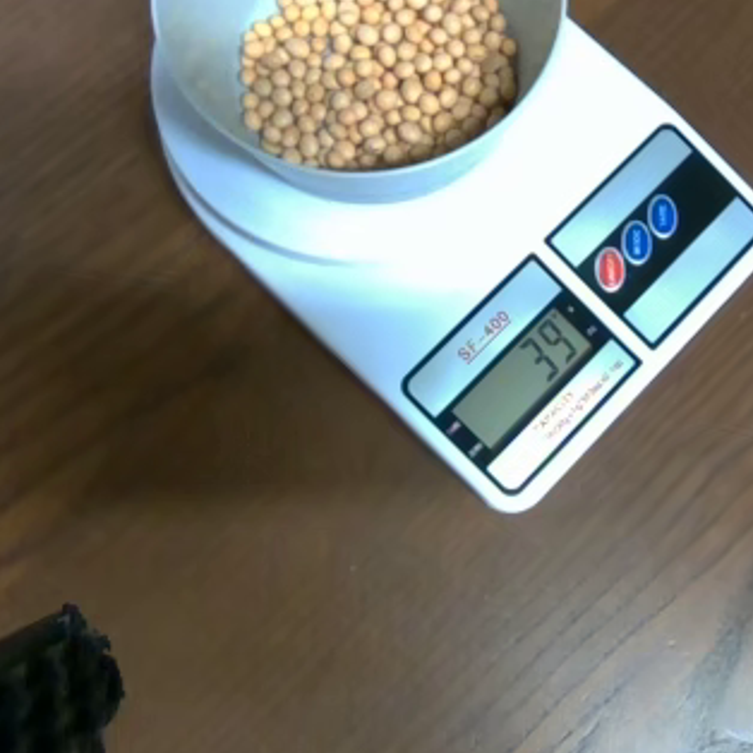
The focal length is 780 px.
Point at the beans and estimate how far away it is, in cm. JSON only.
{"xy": [377, 58], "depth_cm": 25.3}
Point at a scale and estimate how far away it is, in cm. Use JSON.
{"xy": [435, 322], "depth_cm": 26.7}
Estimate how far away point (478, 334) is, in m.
0.269
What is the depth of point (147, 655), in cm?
26.2
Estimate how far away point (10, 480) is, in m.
0.271
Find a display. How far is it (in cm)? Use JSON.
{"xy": [535, 360], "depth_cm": 27.1}
